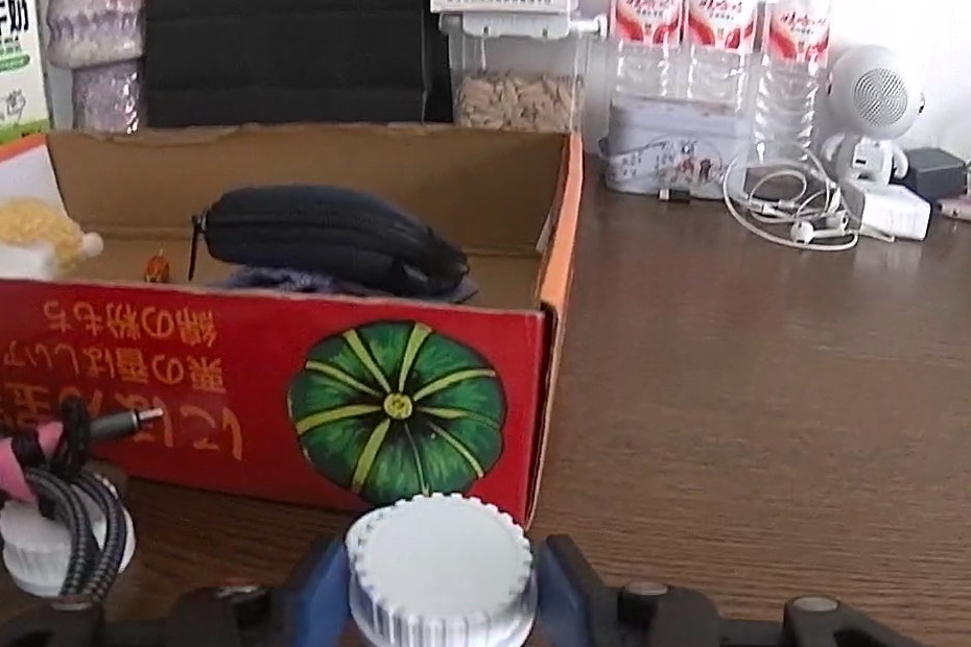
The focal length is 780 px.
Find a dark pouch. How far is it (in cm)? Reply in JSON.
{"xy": [327, 239], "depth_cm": 24.3}
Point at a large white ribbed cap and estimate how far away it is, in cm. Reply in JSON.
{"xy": [439, 573], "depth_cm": 12.6}
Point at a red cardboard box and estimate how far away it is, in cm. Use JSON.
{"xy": [108, 369], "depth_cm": 21.5}
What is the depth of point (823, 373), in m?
0.308
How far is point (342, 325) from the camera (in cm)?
19.3
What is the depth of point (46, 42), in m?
0.606
